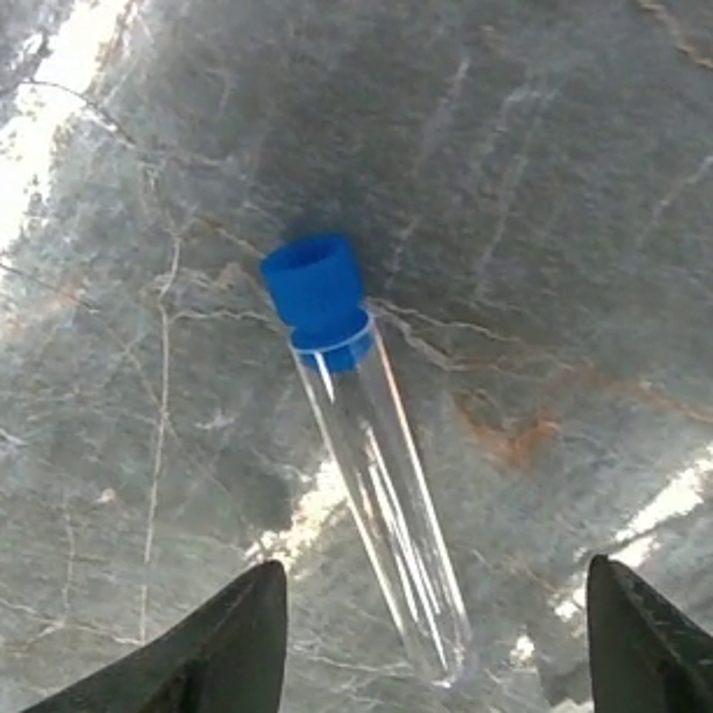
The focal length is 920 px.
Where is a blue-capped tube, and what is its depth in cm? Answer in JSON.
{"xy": [311, 276], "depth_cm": 12.2}
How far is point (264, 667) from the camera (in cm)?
12.7
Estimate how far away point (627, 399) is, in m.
0.152
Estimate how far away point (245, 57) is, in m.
0.118
